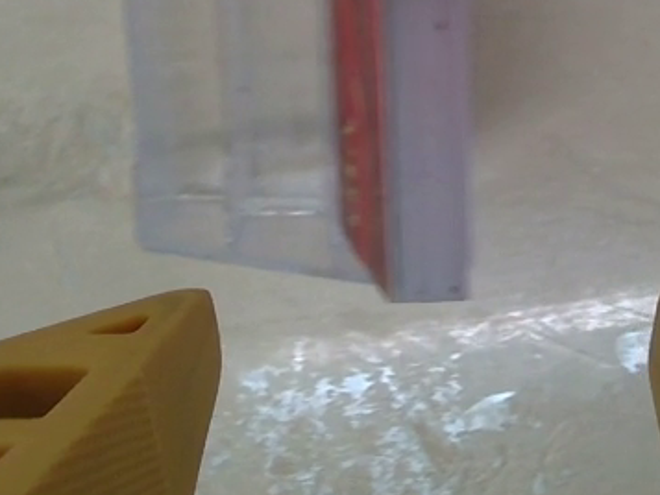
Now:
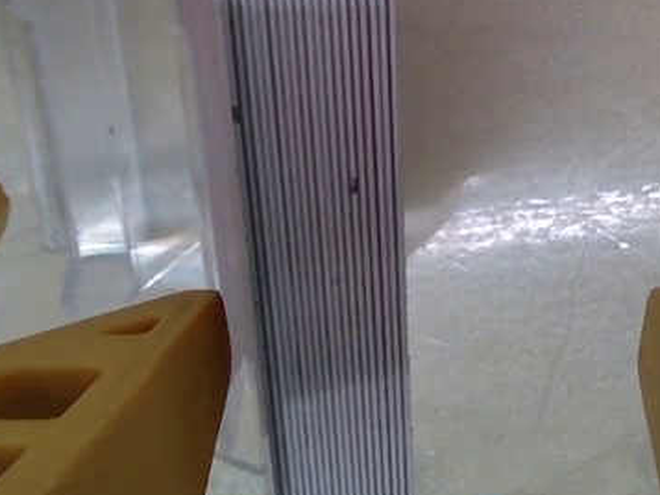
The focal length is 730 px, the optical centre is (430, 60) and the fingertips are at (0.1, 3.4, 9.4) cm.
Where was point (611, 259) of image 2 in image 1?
[589, 181]
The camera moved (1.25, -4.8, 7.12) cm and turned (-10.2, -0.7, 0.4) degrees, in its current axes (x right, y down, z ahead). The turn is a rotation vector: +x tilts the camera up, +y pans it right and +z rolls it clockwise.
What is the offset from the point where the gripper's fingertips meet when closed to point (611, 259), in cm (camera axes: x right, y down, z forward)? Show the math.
Same point in image 1: (589, 181)
Lens distortion: small
Corrected for the turn = (589, 181) rotated by (10.2, 0.7, -0.4) degrees = (597, 49)
Disparity in y = 49 - 259 = -210 px
Pixels from centre = 49 - 60 = -11 px
Depth = (focal length * move down - pixels from centre * move ahead) / disparity = (730 * (-4.8) - (-11) * 7.12) / (-210) = (-3504 - (-78.32)) / (-210) = -3425.68 / (-210) = 16.3 cm
Right of the camera = (x - centre x) * depth / focal length = (611 - 430) * 16.3 / 730 = 4.0 cm
Down from the camera = (y - centre y) * depth / focal length = (259 - 60) * 16.3 / 730 = 4.4 cm
Offset = (right, down, depth) - fingertips = (4.0, 4.4, 16.3) - (0.1, 3.4, 9.4) = (3.9, 1.0, 6.9) cm
Is that point where the fingertips would close? no
